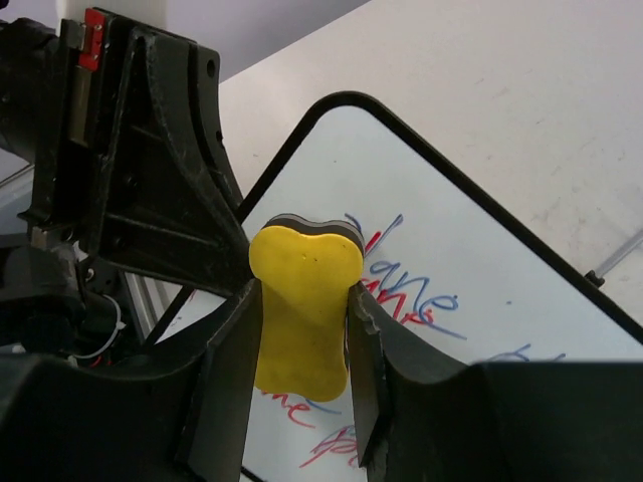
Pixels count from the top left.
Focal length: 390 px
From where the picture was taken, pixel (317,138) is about 16.6 centimeters away.
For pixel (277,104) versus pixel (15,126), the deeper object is pixel (277,104).
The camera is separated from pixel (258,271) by 13.9 centimeters.
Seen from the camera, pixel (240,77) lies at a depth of 56.0 centimeters.
